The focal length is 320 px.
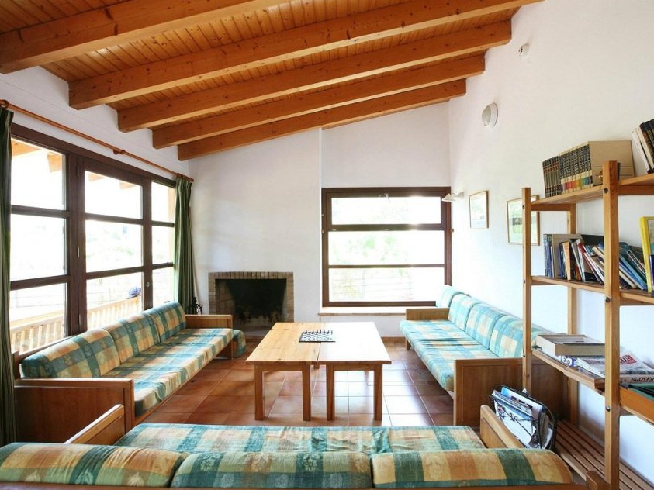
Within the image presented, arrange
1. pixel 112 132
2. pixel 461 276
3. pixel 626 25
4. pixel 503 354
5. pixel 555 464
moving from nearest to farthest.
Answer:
1. pixel 555 464
2. pixel 626 25
3. pixel 503 354
4. pixel 112 132
5. pixel 461 276

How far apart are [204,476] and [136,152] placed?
3.42 meters

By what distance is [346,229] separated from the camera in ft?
15.3

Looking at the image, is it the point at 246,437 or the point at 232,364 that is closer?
the point at 246,437

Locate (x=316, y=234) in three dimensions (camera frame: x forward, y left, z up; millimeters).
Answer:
(4397, 139, 145)

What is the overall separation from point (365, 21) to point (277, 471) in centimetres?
275

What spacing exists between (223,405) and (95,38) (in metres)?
2.73

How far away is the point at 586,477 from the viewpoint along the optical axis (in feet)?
3.15

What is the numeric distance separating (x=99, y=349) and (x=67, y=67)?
212 cm

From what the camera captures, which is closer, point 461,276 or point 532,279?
point 532,279

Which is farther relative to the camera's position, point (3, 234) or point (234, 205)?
point (234, 205)

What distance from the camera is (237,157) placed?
445cm

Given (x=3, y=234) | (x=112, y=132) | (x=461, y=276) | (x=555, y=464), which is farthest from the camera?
(x=461, y=276)

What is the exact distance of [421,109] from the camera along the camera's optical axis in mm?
4504

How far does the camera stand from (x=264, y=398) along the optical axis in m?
2.74

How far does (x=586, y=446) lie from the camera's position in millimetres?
1788

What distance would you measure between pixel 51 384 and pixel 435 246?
14.0 feet

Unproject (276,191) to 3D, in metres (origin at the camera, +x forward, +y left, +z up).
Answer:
(4.43, 0.68, 0.74)

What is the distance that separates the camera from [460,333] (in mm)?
3318

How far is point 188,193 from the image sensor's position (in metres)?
4.37

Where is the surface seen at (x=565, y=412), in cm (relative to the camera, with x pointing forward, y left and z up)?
(216, -167, -117)

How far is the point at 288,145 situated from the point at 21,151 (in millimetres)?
2728

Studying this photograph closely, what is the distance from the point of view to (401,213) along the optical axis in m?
4.59
